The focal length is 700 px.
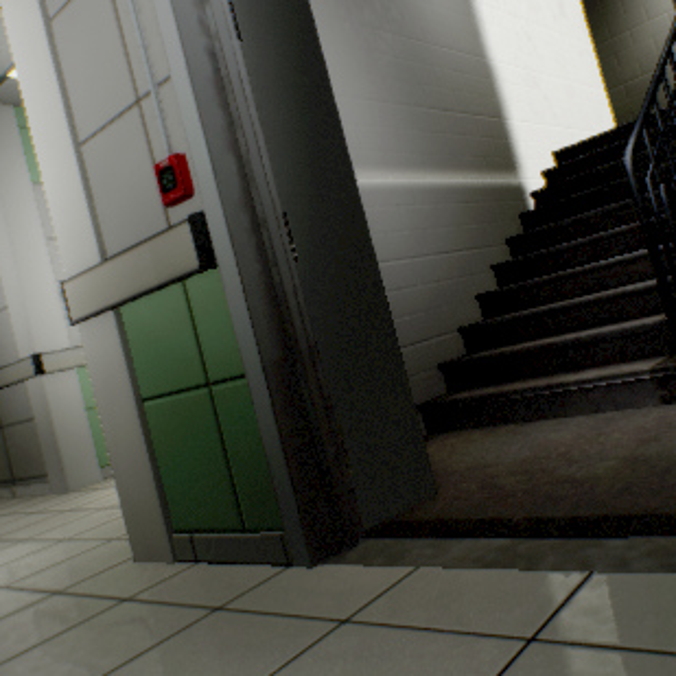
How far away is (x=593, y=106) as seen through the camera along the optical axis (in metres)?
6.91

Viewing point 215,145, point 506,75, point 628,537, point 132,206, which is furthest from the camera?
point 506,75

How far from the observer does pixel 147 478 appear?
8.88 feet

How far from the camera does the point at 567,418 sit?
3322 mm

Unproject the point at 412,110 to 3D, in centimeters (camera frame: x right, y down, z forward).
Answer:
(50, -151, 450)

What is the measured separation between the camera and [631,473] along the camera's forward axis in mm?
2198

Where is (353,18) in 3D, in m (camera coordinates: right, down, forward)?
(0.10, -1.99, 4.23)

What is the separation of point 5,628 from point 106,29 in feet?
6.77

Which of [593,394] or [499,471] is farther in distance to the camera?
[593,394]

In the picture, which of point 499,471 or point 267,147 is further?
point 499,471

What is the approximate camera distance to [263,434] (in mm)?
2216

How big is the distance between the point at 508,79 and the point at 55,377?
14.7ft

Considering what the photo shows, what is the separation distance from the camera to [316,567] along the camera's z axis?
2.16 m

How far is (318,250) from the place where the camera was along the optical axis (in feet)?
7.97

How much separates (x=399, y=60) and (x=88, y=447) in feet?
13.1

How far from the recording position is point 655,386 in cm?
306

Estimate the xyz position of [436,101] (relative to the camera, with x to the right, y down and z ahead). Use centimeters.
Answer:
(69, -165, 473)

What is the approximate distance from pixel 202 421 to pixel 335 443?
1.58 ft

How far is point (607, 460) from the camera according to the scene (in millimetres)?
2422

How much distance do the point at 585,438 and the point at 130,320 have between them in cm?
185

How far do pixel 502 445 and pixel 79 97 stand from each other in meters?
2.26

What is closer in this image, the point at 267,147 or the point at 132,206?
the point at 267,147

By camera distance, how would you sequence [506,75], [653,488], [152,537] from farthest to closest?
[506,75]
[152,537]
[653,488]
